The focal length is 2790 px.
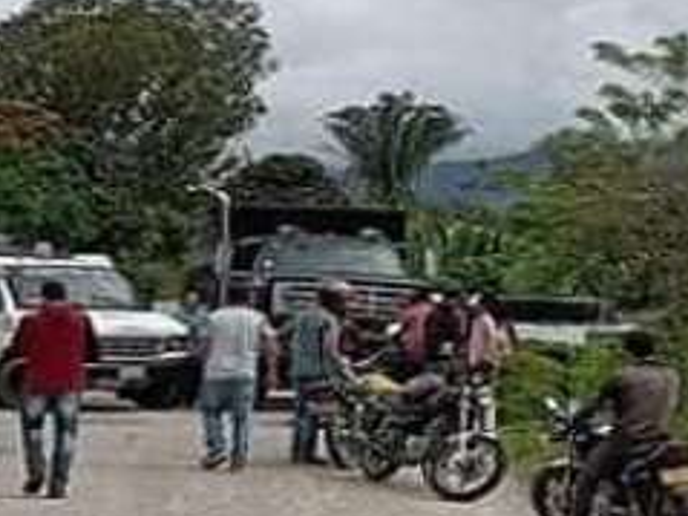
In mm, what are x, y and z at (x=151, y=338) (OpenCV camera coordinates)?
(-2278, 953, 32910)

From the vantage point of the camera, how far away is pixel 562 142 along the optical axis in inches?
1391

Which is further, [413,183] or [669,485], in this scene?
[413,183]

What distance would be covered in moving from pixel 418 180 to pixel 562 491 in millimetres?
58487

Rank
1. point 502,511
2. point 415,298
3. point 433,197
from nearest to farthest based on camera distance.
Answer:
point 502,511
point 415,298
point 433,197

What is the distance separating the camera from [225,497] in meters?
21.2

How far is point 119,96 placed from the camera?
74.8 meters

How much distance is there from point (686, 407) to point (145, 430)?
21.8 feet

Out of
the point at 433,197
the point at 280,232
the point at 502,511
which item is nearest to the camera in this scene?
the point at 502,511

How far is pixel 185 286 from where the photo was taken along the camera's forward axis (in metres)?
43.7

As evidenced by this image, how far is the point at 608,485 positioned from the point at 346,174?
2340 inches

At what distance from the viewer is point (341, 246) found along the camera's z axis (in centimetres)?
3483

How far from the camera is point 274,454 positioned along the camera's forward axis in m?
26.4

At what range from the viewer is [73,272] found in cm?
3404

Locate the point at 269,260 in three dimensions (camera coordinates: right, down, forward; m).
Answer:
(-0.91, 0.03, 34.10)

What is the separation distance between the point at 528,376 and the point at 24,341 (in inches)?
397

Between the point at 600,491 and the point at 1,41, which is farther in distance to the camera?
the point at 1,41

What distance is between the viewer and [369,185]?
2978 inches

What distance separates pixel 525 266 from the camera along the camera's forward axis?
3893 cm

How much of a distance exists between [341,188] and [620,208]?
4325 cm

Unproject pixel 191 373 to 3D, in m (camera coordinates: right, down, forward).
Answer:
(-1.84, 1.39, 33.59)

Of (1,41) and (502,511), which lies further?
(1,41)

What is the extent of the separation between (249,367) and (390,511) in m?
3.57
